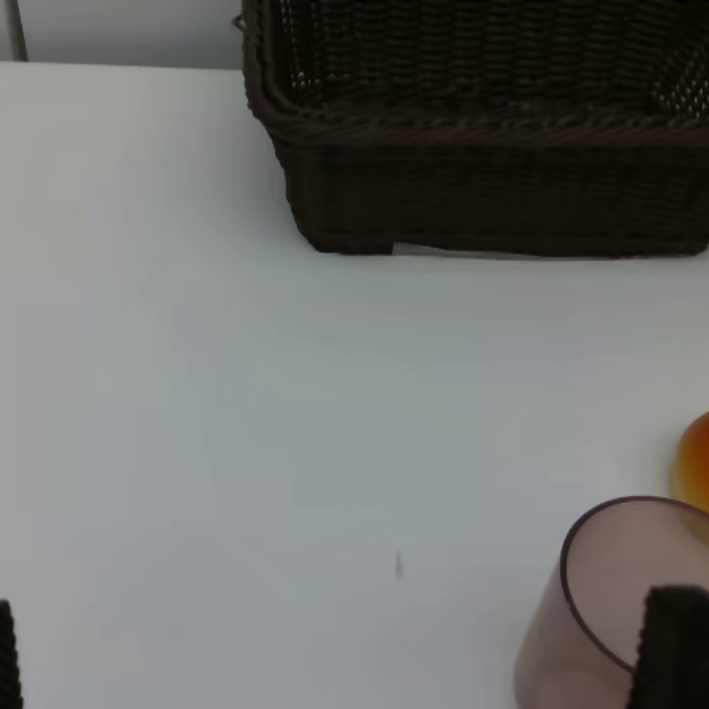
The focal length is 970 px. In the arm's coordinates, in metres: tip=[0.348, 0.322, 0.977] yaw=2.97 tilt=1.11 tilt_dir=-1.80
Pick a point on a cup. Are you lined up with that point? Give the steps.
Cup: at (596, 639)
Spot straight below the gripper: below the image
Gap right in the image ≈ 0.105 m
Gap up in the image ≈ 0.074 m
Image right, in the arm's axes = (cos(yaw), sin(yaw)) = (cos(2.97), sin(2.97)) = (-0.985, 0.171)
Image up, in the arm's axes = (-sin(yaw), cos(yaw)) = (-0.171, -0.985)
Move = gap right × image right + gap up × image up = 0.105 × (-0.985, 0.171) + 0.074 × (-0.171, -0.985) = (-0.116, -0.055) m
Goal = tip + move = (0.348, 0.322) + (-0.116, -0.055) = (0.232, 0.267) m
Distance to move = √((-0.116)² + (-0.055)²) = 0.128 m
Lined up (within 0.02 m)? 0.128 ≥ 0.02, so no
